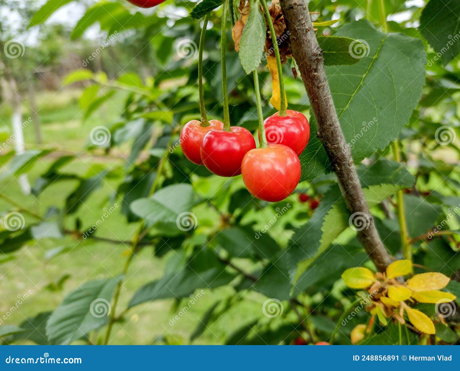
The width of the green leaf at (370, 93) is 3.9 cm.
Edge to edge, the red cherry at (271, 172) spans 2.0 cm.
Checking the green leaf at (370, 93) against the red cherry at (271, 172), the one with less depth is the red cherry.
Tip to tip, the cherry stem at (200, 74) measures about 4.1 cm.
